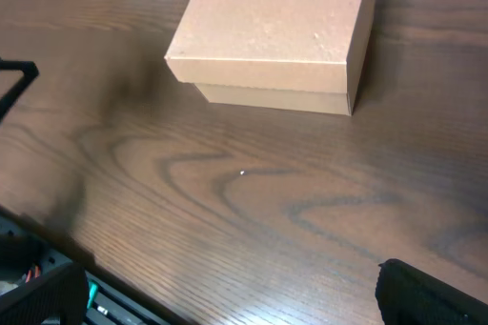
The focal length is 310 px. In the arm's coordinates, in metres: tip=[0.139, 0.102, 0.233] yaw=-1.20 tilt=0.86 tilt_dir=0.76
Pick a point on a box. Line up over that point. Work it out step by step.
Box: at (266, 52)
Going straight down, the gripper lands at: (328, 284)
Gap right in the image ~ -0.023 m
Gap up in the image ~ 0.205 m
Image right, in the arm's axes = (cos(yaw), sin(yaw)) = (cos(-1.20), sin(-1.20)) = (0.362, -0.932)
Image up, in the arm's axes = (-sin(yaw), cos(yaw)) = (0.932, 0.362)
Move = gap right * image right + gap up * image up = -0.023 * (0.362, -0.932) + 0.205 * (0.932, 0.362) = (0.183, 0.096) m
Target = tip + move = (0.139, 0.102) + (0.183, 0.096) = (0.322, 0.198) m
Length of the move = sqrt(0.183**2 + 0.096**2) = 0.207 m
Lined up before moving (within 0.02 m)? 0.207 >= 0.02, so no
